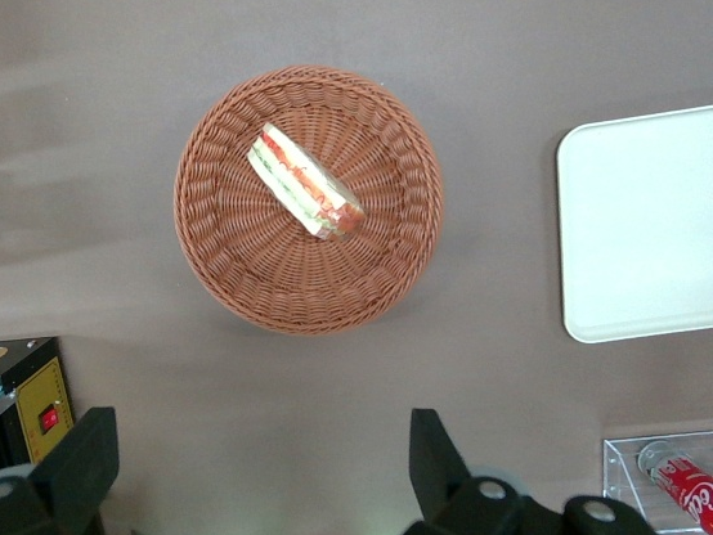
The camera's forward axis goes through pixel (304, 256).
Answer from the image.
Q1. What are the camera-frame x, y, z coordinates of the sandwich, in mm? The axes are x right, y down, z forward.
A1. (1, -72, 487)

